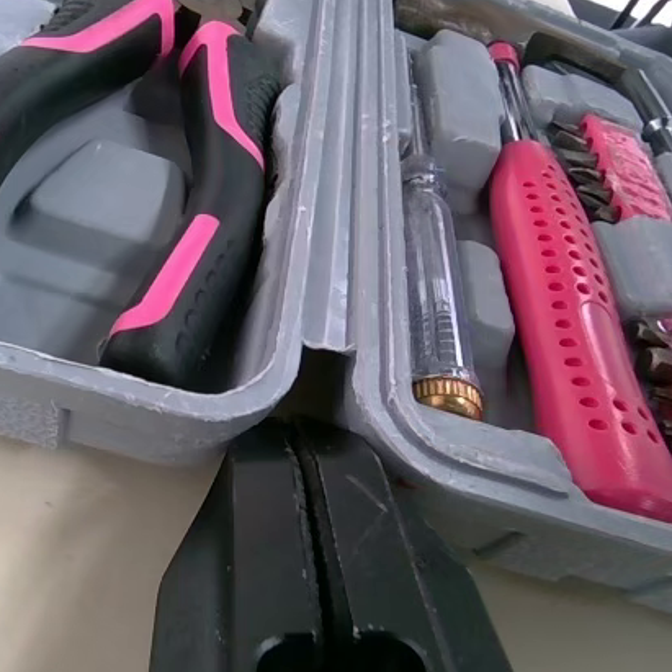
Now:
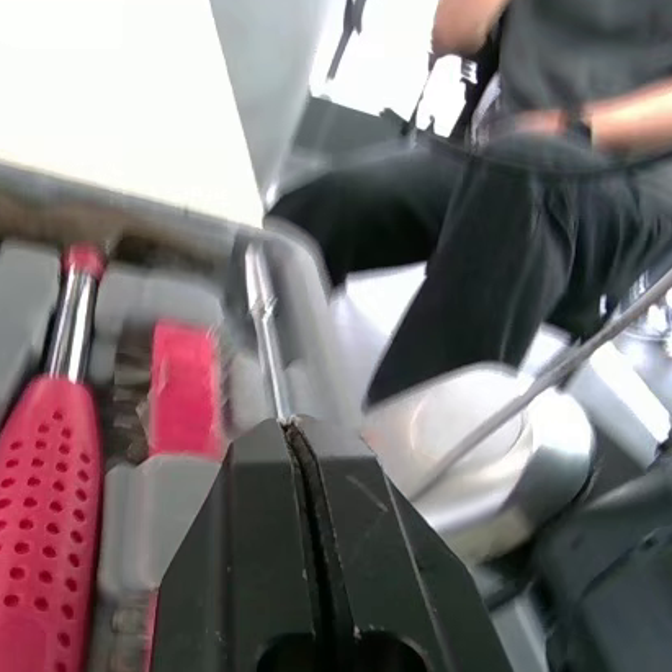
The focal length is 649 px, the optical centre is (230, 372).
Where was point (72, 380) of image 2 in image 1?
[544, 146]
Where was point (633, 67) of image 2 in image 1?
out of view
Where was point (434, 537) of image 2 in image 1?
on the gripper
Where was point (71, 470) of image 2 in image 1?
[577, 210]
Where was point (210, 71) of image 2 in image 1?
out of view
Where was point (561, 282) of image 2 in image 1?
out of view
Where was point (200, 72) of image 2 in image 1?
out of view
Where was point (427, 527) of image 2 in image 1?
on the gripper
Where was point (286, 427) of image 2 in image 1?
on the gripper
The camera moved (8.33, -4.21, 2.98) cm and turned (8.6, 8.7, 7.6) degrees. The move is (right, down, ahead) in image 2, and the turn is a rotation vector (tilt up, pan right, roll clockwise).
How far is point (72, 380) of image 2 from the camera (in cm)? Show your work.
In image 1: (544, 146)
Lens distortion: small
Corrected for the turn = (544, 146) rotated by (-8.6, -8.7, -7.6) degrees = (397, 230)
Parallax in x = 397 - 72 = 325 px
Pixels from centre = 397 - 230 = 167 px
Depth = (focal length · move right - pixels from centre · move ahead) / parallax = (649 · 8.33 - 167 · 2.98) / 325 = (5406.17 - 497.66) / 325 = 4908.51 / 325 = 15.1 cm
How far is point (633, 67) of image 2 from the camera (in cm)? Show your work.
In image 1: out of view, so can't triangulate
Estimated depth ≈ 92.9 cm
